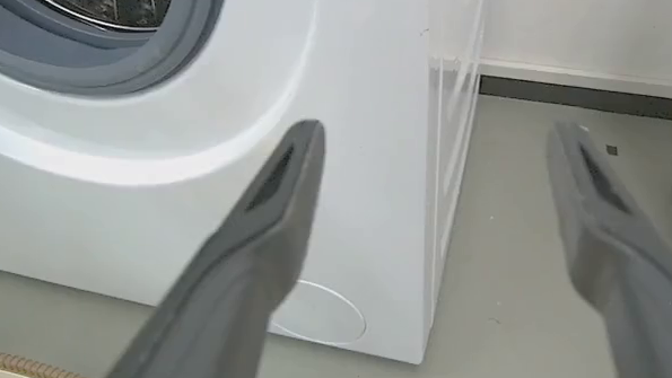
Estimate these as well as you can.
In camera coordinates, the surface at 57,182 has a depth of 55.6 centimetres.
The surface at 6,234 has a depth from the camera of 66.8 centimetres.
The real-world distance between the surface at 6,234 and the surface at 118,243 is approximately 15.7 centimetres.
The depth of the surface at 391,56 minus the depth of the surface at 244,225 comes out to 24.3 centimetres.
In camera coordinates, the surface at 14,12 has a depth of 54.1 centimetres.
The surface at 258,133 has a depth from the camera of 42.8 centimetres.
In camera coordinates, the surface at 118,243 has a depth of 59.8 centimetres.
